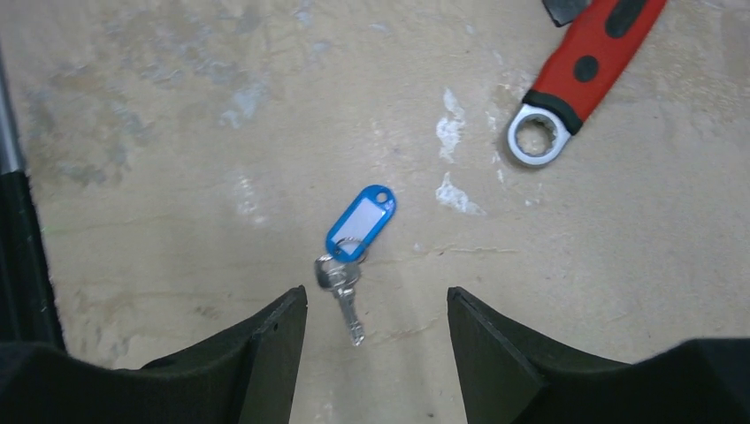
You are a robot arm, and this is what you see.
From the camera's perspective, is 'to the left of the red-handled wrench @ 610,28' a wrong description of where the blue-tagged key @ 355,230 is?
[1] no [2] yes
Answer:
[1] no
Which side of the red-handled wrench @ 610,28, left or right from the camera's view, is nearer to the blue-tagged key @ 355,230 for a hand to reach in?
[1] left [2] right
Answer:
[1] left
